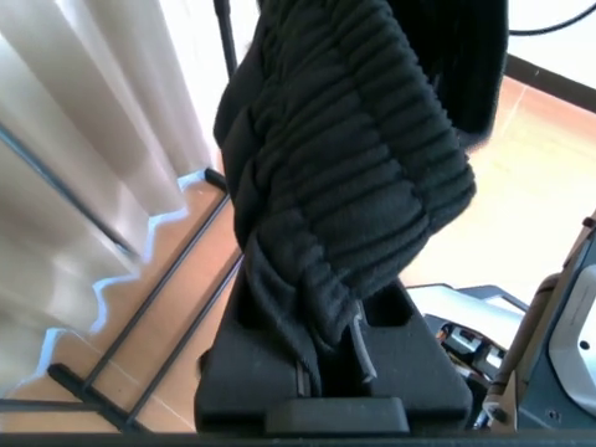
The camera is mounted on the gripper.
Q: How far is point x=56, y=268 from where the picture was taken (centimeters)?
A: That's 103.1 cm.
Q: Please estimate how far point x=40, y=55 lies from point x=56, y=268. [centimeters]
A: Roughly 56.4 cm in a straight line.
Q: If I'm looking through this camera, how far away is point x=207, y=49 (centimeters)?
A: 111.9 cm from the camera.
